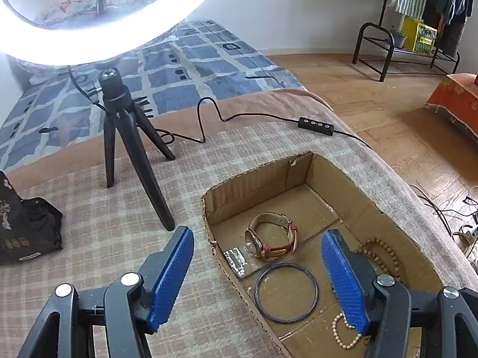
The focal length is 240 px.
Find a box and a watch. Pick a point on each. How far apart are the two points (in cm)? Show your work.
Box: pixel (304, 186), depth ≈ 34.3 cm
Watch: pixel (255, 245), depth ≈ 25.1 cm
Offset across the image ≈ 8.9 cm
Depth offset = 34.3 - 25.1 = 9.2 cm
Straight-line distance = √(offset across the image² + depth offset²) = √(8.9² + 9.2²) = 12.8 cm
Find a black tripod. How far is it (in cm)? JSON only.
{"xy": [124, 113], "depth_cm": 23.0}
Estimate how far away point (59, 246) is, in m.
0.241
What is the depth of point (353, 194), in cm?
27.9
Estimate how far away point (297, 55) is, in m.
1.683
